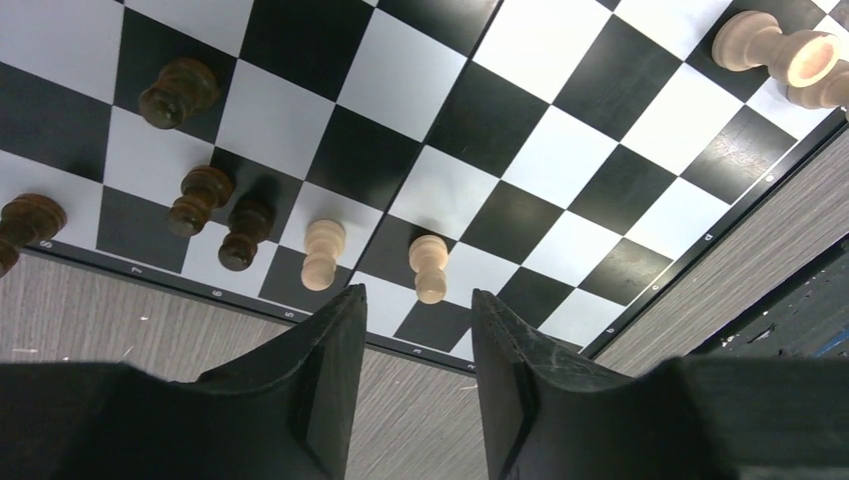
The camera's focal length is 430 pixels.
the chessboard at (451, 111) distance (gripper tips) (cm): 6.3
